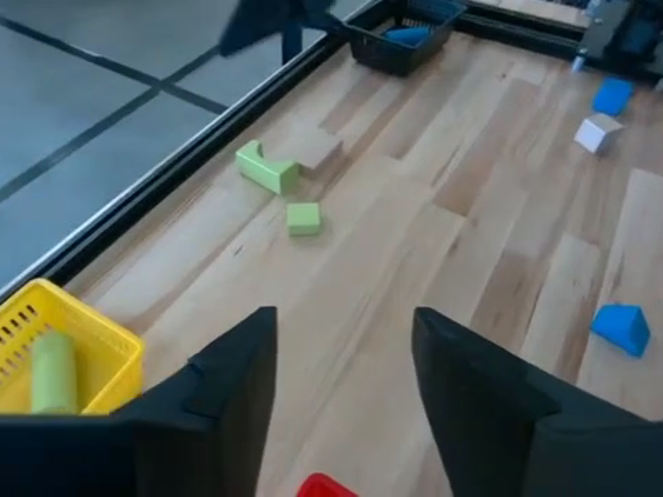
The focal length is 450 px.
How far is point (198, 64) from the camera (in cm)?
237.2
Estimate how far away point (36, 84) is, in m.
2.24
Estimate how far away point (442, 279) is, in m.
0.41
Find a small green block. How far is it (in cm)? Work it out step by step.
Position in the image: (301, 218)
Endpoints: (286, 219), (321, 219)
Apparent span = 321 - 286 = 35 px
Physical span ≈ 3.3 cm
Distance = focal length · physical span / apparent span = 450 · 3.3 / 35 = 42.4 cm
